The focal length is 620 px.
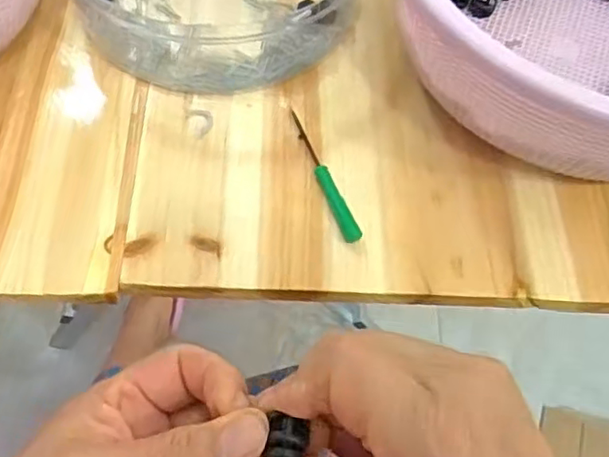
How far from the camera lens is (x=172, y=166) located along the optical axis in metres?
0.36

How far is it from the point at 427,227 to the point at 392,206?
2.3 centimetres

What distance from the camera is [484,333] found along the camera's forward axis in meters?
1.17

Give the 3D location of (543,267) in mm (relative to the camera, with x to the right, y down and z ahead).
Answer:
(130, 21, 340)

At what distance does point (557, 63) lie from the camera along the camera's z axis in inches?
16.04

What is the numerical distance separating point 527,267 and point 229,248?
0.16m

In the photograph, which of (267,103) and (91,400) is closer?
(91,400)

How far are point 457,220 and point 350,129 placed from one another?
3.32 inches

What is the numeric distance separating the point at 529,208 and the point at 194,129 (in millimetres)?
201

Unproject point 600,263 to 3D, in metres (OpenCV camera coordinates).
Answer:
(0.164, 0.019, 0.345)

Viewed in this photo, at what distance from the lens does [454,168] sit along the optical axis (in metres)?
0.36

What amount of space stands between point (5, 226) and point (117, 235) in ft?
0.20

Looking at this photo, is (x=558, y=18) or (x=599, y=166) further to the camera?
(x=558, y=18)

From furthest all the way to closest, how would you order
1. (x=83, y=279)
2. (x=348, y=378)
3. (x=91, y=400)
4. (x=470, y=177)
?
1. (x=470, y=177)
2. (x=83, y=279)
3. (x=91, y=400)
4. (x=348, y=378)

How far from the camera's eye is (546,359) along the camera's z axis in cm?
111.5

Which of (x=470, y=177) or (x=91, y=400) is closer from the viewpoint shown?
(x=91, y=400)

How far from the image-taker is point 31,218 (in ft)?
1.10

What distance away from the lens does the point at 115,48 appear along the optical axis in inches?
15.33

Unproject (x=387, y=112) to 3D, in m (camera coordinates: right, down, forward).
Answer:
(0.051, -0.071, 0.380)

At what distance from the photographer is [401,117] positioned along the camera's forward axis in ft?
1.24

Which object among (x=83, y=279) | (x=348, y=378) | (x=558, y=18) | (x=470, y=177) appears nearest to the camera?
(x=348, y=378)

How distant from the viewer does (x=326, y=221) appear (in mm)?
344

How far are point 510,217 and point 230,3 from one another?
0.750 ft
